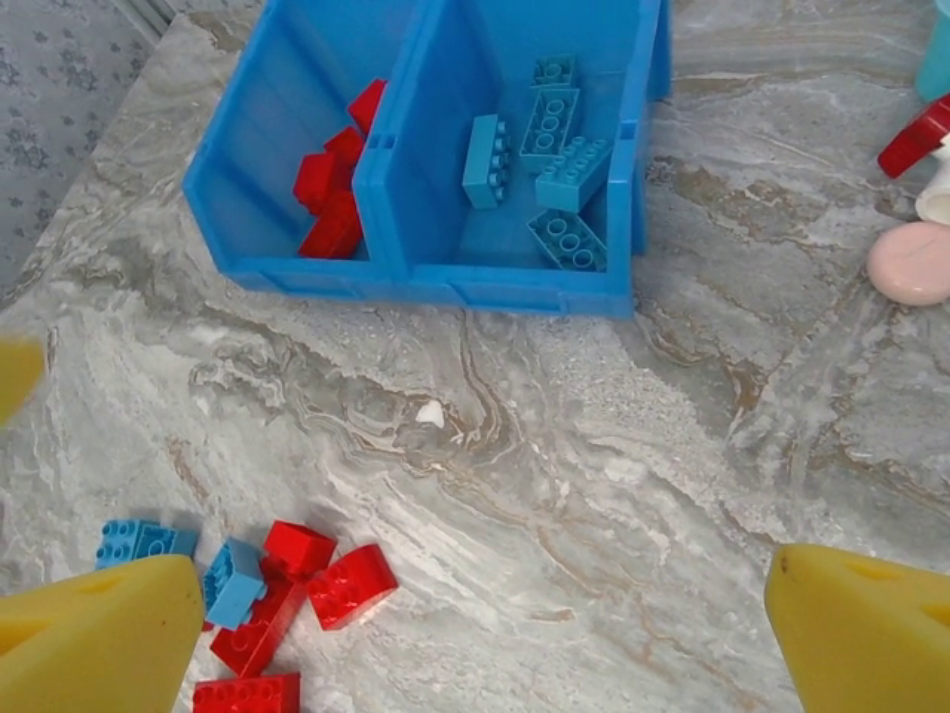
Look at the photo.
* **Hand cam up/down from the tool axis for the bright blue shallow plastic tray at <456, 58>:** up
* **fingertip-to-bright blue shallow plastic tray at <456, 58> lateral offset:** left 14 mm
* **fingertip-nearest of the light blue lego at <490, 144>, the red lego at <358, 580>:** the red lego
